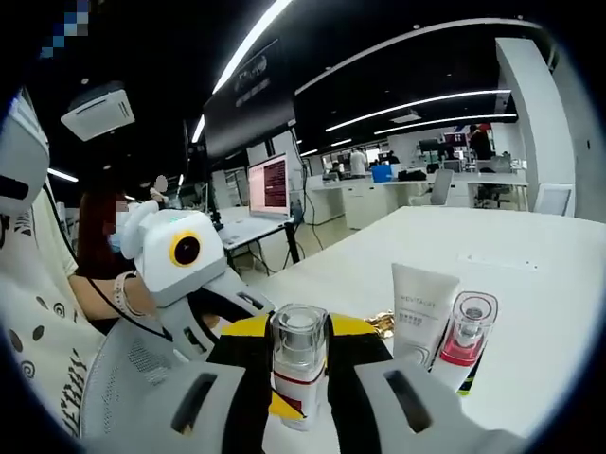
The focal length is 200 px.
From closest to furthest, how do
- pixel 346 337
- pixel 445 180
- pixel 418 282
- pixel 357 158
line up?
pixel 346 337
pixel 418 282
pixel 445 180
pixel 357 158

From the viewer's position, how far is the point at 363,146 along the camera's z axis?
5.05 m

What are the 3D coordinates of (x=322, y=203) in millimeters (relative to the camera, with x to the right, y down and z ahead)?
(433, -459, 3846)

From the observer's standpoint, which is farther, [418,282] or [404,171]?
[404,171]

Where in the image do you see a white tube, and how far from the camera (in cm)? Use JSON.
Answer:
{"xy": [421, 302], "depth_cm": 12.8}

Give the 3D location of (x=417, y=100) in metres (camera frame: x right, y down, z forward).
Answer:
(2.788, -3.025, 3.452)

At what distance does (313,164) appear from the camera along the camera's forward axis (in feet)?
16.74

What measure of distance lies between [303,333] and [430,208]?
3.610 feet

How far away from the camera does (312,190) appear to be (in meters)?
3.68

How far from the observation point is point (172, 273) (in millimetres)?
121

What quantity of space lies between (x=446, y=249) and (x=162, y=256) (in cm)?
65.1

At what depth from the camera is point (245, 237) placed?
2.053 ft

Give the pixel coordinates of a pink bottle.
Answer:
(464, 331)

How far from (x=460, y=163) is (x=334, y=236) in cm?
278.8

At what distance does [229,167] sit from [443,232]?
219.28 inches

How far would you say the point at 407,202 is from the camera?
2.65 metres

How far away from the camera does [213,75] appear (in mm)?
1981

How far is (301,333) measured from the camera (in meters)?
0.09

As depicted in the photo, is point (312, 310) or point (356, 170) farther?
point (356, 170)
